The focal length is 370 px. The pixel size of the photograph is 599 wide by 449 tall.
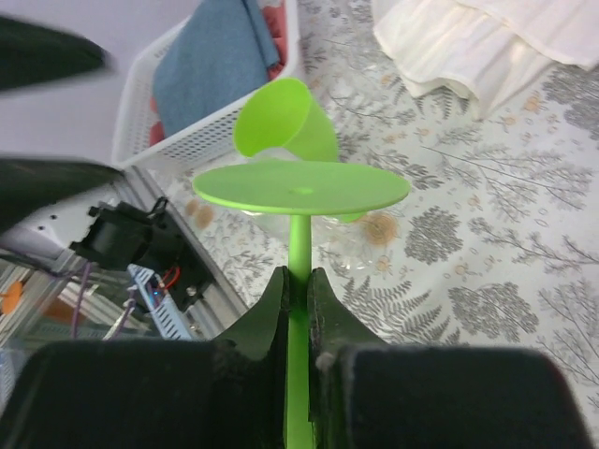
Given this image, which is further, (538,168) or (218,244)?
(218,244)

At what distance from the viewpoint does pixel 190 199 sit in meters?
0.609

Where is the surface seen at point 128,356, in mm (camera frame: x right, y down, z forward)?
(-16, 12, 34)

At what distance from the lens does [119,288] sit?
64.5cm

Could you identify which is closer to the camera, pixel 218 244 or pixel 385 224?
pixel 385 224

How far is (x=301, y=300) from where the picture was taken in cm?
10.8

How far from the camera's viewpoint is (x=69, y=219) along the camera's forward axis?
0.432 m

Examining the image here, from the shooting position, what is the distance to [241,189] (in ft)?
0.400

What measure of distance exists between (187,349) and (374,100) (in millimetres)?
495

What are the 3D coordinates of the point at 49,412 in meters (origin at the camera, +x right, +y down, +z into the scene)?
(-0.021, 0.016, 0.031)

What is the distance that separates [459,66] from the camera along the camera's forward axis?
36.6 centimetres

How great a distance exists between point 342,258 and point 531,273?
0.618ft

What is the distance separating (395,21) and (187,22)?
33.2cm

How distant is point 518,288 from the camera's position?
0.325 meters

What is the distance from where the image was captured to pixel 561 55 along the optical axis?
0.358 metres

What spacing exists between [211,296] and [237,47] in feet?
1.165
